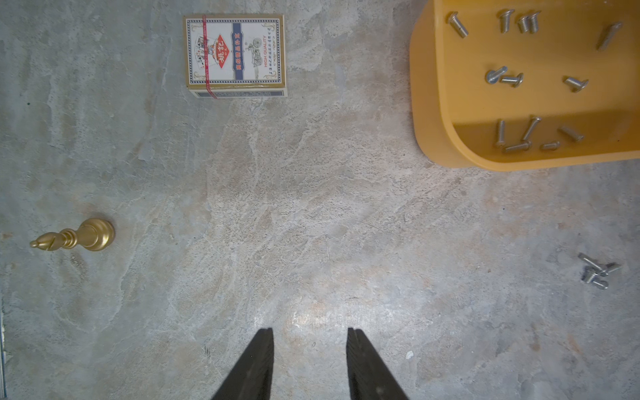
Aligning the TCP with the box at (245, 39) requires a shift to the left.
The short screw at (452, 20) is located 277 millimeters from the end effector's fingertips.
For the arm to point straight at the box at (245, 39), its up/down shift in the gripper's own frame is 124 millimeters up.
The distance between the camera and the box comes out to 194 millimeters.
